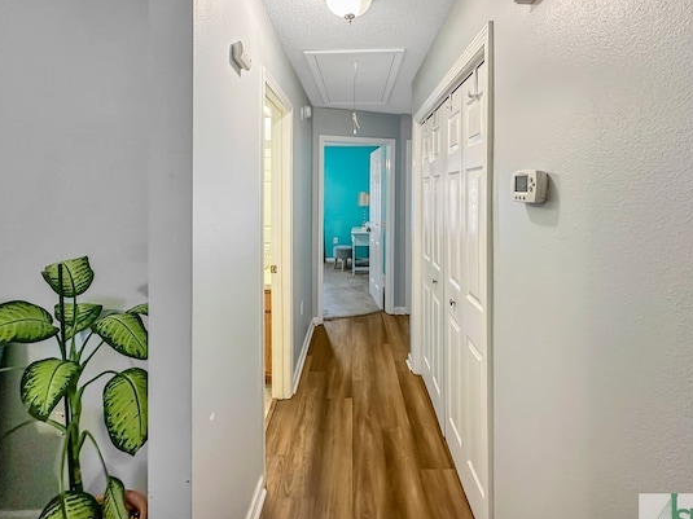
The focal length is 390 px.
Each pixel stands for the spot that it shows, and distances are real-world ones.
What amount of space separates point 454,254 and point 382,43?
136 centimetres

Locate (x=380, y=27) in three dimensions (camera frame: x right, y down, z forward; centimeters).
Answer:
(19, -128, 210)

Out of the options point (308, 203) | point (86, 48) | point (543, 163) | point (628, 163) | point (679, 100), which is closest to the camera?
point (679, 100)

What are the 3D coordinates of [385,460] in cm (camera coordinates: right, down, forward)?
(21, 107, 214)

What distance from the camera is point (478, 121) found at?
5.16 ft

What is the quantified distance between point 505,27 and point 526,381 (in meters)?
1.11

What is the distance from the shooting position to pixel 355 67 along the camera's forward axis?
278 centimetres

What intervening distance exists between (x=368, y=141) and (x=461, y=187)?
9.14ft

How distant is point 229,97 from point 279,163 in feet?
4.30

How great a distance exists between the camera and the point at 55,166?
1.25m

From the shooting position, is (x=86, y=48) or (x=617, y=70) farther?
(x=86, y=48)

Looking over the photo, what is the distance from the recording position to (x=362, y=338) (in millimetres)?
4038

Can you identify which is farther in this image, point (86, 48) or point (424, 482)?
point (424, 482)

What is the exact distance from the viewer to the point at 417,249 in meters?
3.09

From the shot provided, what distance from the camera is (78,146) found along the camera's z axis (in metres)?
1.25

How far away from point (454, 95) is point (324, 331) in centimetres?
292

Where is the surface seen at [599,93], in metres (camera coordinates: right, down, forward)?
(0.52, -0.34, 0.77)

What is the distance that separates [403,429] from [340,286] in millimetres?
4147

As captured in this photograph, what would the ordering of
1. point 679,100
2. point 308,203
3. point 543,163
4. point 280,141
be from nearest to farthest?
1. point 679,100
2. point 543,163
3. point 280,141
4. point 308,203

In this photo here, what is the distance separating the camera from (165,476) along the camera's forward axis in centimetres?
113

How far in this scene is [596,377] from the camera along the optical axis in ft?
2.69

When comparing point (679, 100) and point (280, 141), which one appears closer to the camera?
point (679, 100)

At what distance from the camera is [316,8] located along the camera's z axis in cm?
187
